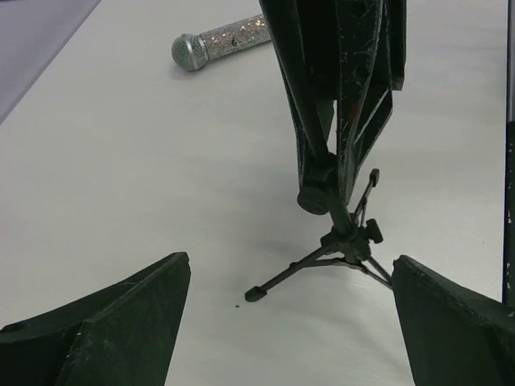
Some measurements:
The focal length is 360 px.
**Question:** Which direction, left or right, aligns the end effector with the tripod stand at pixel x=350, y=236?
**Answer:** Right

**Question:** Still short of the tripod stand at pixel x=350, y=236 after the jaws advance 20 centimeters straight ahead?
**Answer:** No

